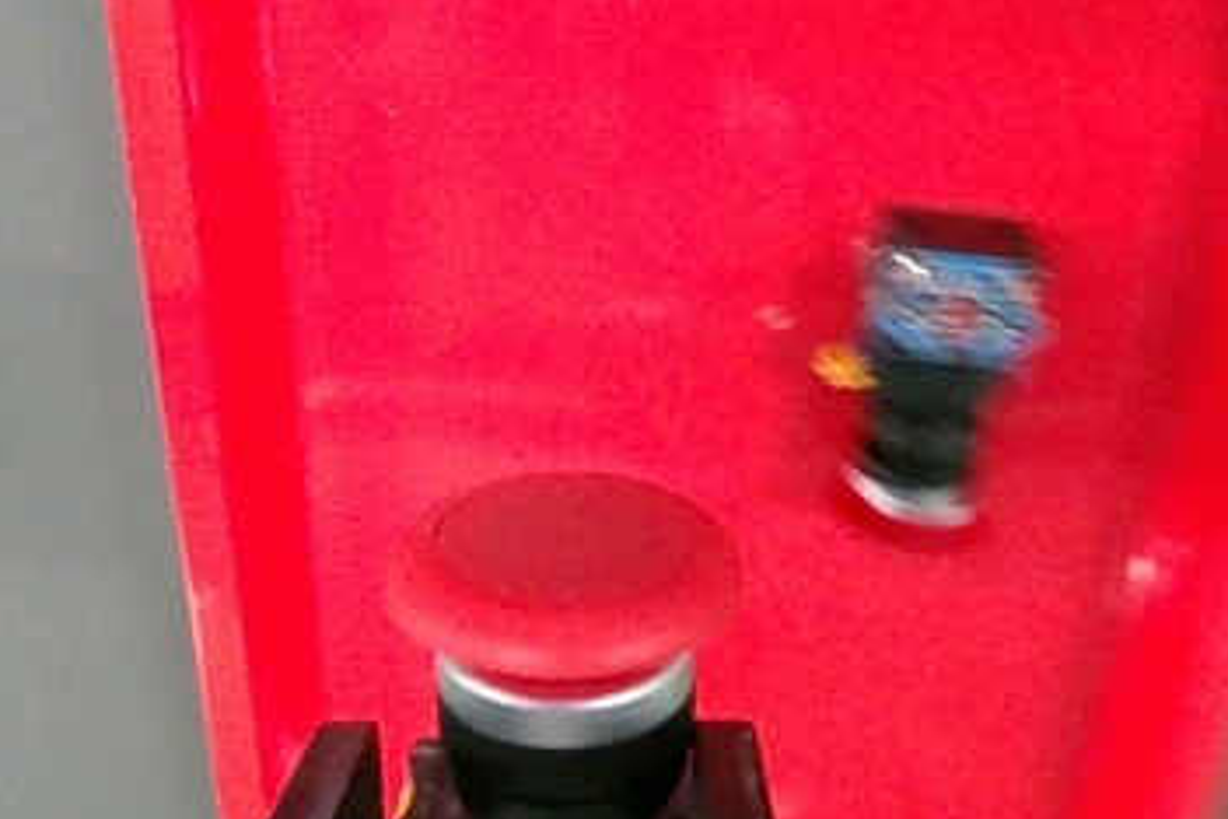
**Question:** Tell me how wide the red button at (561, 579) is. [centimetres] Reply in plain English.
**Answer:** Measured across, the red button at (561, 579) comes to 3.8cm.

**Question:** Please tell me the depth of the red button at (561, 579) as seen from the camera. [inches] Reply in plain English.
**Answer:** The depth of the red button at (561, 579) is 5.8in.

